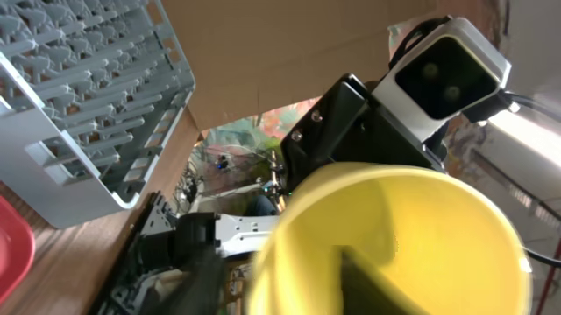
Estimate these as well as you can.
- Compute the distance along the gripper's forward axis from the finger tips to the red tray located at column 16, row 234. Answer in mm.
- Close to 175 millimeters.
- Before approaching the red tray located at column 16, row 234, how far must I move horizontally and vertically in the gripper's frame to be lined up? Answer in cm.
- It's 29.8 centimeters to the left and 14.5 centimeters down in the gripper's frame.
